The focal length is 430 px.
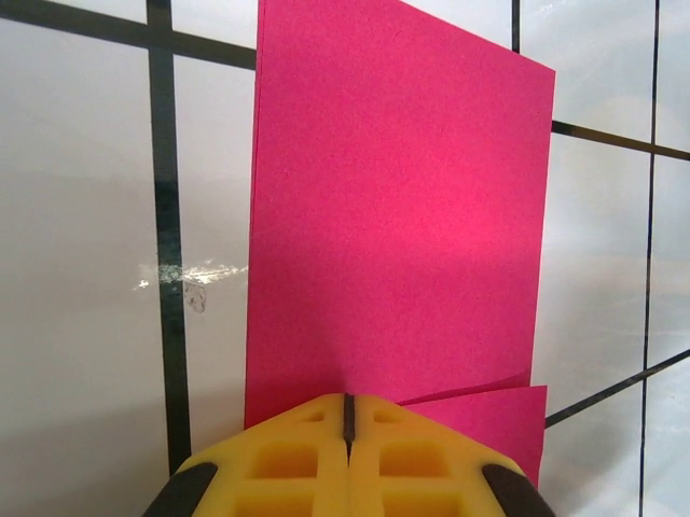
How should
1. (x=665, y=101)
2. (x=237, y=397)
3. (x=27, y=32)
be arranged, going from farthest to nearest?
1. (x=665, y=101)
2. (x=237, y=397)
3. (x=27, y=32)

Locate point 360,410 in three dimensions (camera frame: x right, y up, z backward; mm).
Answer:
(3, -29, -82)

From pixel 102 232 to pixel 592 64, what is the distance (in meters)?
0.166

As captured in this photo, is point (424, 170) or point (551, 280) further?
point (551, 280)

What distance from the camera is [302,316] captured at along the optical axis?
89 mm

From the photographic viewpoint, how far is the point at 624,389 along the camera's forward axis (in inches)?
7.04

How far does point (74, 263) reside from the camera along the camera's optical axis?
0.066 metres

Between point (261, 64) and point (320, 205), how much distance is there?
0.030m

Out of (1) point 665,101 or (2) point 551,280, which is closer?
(2) point 551,280

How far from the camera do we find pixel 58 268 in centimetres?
6.5

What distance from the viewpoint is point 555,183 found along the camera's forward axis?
141mm

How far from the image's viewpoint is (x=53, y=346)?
0.212 feet

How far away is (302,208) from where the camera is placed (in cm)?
8.8

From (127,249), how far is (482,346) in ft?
0.316

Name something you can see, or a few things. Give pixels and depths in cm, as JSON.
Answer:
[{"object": "paper", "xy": [400, 215], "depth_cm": 10.3}]

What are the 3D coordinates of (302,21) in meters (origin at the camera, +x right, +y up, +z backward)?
(-0.008, 0.049, -0.086)

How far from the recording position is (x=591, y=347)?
161 mm

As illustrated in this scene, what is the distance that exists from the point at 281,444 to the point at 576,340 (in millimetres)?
126
